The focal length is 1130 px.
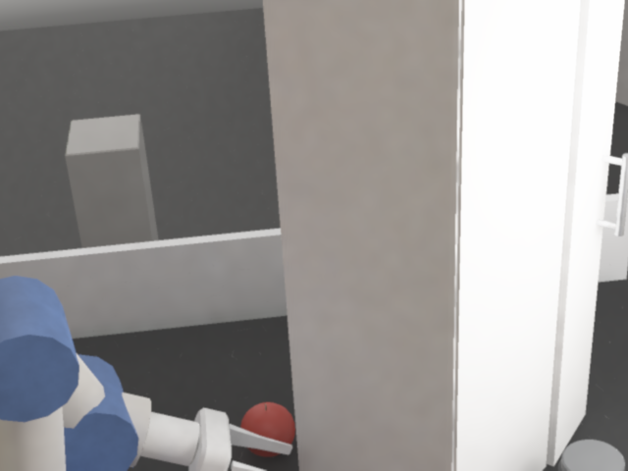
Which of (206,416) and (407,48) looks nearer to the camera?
(407,48)

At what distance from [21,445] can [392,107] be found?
20.94 inches

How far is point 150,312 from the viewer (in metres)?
1.84

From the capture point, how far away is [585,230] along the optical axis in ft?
4.47

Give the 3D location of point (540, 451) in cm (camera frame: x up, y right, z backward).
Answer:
(-28.4, 29.7, -147.7)

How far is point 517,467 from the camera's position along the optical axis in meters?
1.44

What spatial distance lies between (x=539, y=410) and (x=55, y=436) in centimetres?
60.4

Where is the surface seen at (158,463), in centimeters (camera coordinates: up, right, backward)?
(-31.5, -21.5, -155.3)

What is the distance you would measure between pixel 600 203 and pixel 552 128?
0.706ft

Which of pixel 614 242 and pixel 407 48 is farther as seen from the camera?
pixel 614 242

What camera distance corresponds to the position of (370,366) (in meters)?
1.32

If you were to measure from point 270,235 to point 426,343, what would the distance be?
601 mm

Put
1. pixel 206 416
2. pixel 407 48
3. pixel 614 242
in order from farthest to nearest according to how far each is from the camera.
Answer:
pixel 614 242 > pixel 206 416 > pixel 407 48

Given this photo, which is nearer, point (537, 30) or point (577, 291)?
point (537, 30)

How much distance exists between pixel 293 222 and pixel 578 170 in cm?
32.9

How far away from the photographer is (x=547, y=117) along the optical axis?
3.932ft

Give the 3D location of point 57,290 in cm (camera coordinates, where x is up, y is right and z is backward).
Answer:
(-8.9, -41.0, -179.8)

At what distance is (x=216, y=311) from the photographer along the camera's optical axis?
185.3 centimetres

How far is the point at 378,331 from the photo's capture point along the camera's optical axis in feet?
4.20

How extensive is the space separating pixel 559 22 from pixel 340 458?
618 millimetres

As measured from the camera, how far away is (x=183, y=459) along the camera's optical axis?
134.7cm

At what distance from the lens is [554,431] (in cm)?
147.4

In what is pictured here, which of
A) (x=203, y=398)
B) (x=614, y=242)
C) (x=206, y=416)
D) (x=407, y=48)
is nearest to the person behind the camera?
(x=407, y=48)
